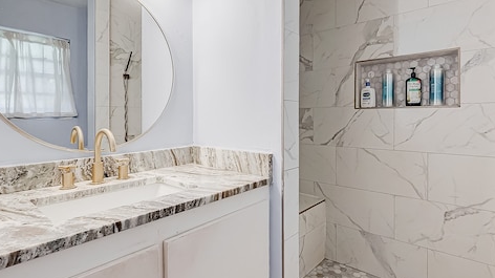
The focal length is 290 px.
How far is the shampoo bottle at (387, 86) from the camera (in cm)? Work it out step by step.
Edges: (388, 69), (387, 107)
Real span: about 27.6 cm
Span in the image = sqrt((388 - 387)^2 + (107 - 69)^2) = 38 px
Depth = focal length * real span / span in the image = 290 * 27.6 / 38 = 210.6 cm
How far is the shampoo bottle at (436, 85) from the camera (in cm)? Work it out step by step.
Edges: (437, 64), (436, 105)
Real span: about 26.7 cm
Span in the image = sqrt((437 - 436)^2 + (105 - 64)^2) = 41 px
Depth = focal length * real span / span in the image = 290 * 26.7 / 41 = 188.9 cm
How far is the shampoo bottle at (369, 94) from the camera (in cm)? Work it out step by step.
Edges: (368, 80), (368, 108)
Real span: about 20.8 cm
Span in the image = 108 - 80 = 28 px
Depth = focal length * real span / span in the image = 290 * 20.8 / 28 = 215.4 cm
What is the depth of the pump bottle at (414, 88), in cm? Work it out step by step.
Edges: (413, 66), (413, 106)
Real span: about 26.6 cm
Span in the image = 106 - 66 = 40 px
Depth = focal length * real span / span in the image = 290 * 26.6 / 40 = 192.8 cm
